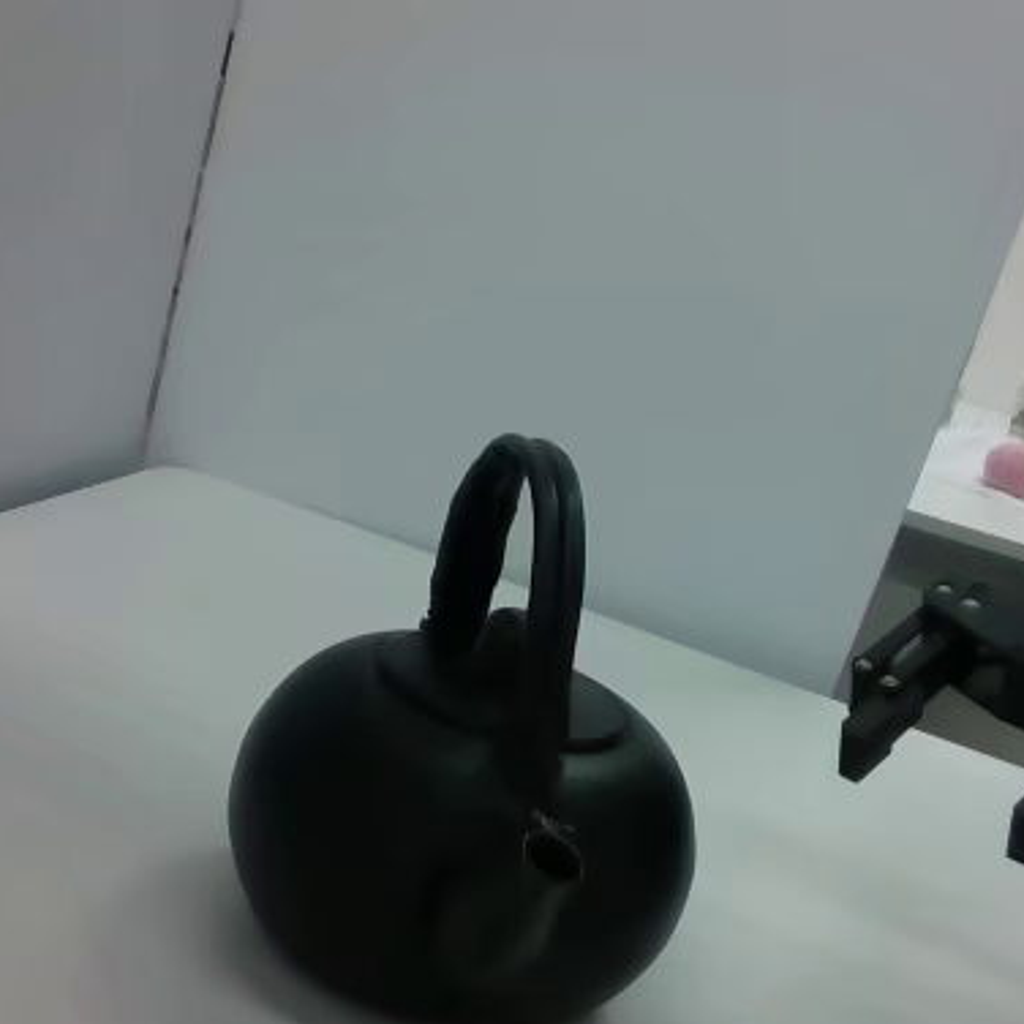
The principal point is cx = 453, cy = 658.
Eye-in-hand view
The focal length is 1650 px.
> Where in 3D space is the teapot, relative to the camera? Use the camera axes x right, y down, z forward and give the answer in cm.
(0.2, 4.0, 39.2)
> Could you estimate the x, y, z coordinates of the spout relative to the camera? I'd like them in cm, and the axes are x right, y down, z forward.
(1.1, 6.0, 39.4)
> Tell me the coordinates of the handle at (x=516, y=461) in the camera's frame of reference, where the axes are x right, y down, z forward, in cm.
(1.6, -5.1, 42.6)
